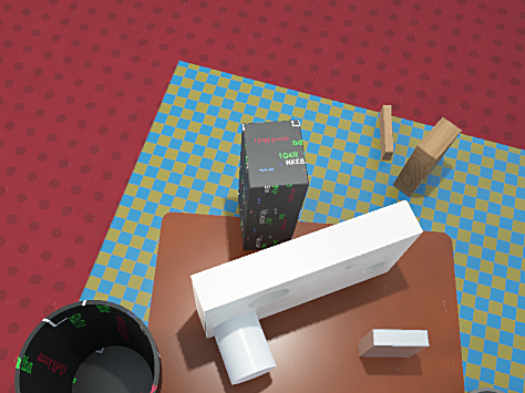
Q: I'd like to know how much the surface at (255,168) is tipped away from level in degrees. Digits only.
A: 0
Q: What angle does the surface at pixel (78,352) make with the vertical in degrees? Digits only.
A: 11
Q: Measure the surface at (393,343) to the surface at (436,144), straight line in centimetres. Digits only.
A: 17.4
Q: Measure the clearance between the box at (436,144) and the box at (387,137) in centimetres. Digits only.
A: 1.9
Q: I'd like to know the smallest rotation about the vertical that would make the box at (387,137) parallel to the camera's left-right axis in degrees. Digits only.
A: 87
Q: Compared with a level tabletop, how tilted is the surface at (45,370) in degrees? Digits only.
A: 84
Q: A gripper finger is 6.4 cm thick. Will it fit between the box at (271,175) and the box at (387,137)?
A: Yes
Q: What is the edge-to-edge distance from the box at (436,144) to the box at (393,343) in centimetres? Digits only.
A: 14.1
